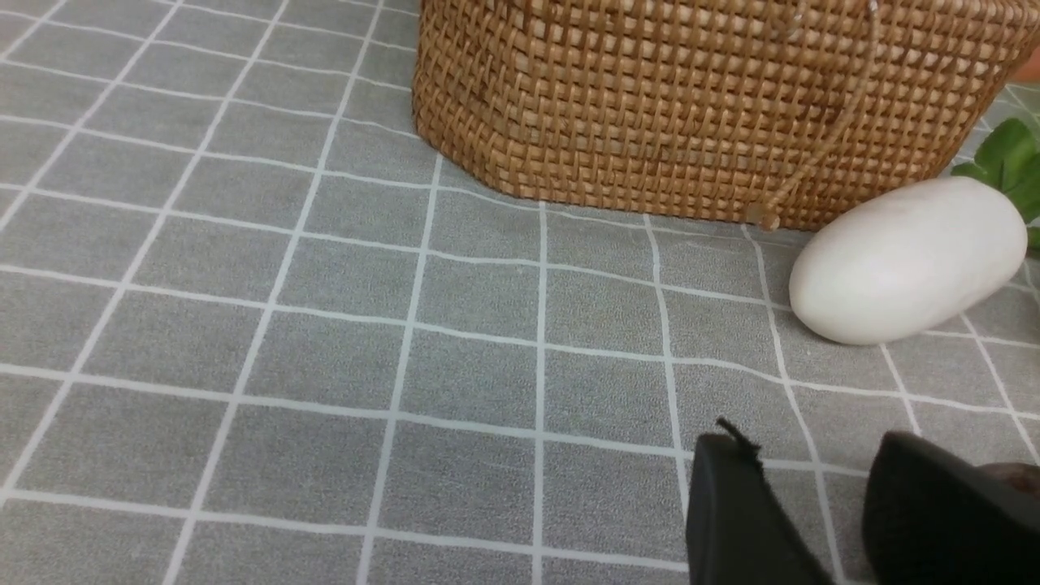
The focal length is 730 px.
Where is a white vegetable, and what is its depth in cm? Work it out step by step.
Position in the image: (922, 250)
Opposite edges: (877, 197), (935, 325)
Apparent size = sqrt((935 - 877)^2 + (325 - 197)^2) = 141 px
True size: about 5.6 cm
Distance from the camera = focal length * true size / apparent size = 730 * 5.6 / 141 = 29.0 cm
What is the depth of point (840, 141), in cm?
31.7
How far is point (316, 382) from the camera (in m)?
0.239
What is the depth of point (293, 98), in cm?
34.4
